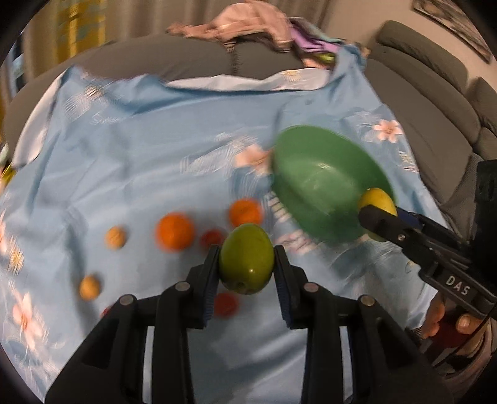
Query: When the yellow-green oval fruit near (375, 197) and the green oval fruit near (247, 254) are slid together sideways, which edge of the yellow-green oval fruit near (375, 197) makes contact, right or left?
[A] left
[B] right
Result: A
Query: If the green oval fruit near (247, 254) and the yellow-green oval fruit near (375, 197) were swept rightward together in the camera's view, which of the yellow-green oval fruit near (375, 197) or the green oval fruit near (247, 254) would be at the back, liable to be bumped from behind?
[A] the yellow-green oval fruit
[B] the green oval fruit
Result: B
